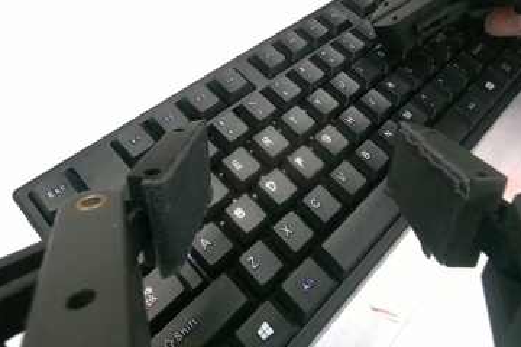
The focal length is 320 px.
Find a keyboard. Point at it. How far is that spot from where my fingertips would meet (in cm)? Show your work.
Where the fingertips would meet: pixel (293, 159), depth ≈ 10.8 cm
Keyboard: pixel (303, 104), depth ≈ 16.6 cm
Forward = object depth - fingertip depth = 16.6 - 10.8 = 5.8 cm
Right of the fingertips ≈ 0.8 cm
Down from the fingertips ≈ -3.2 cm
Straight-line distance = √(forward² + right² + down²) = √(5.8² + 0.8² + (-3.2)²) = 6.7 cm
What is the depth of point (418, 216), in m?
0.095
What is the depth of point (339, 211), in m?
0.141
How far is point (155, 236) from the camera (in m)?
0.079
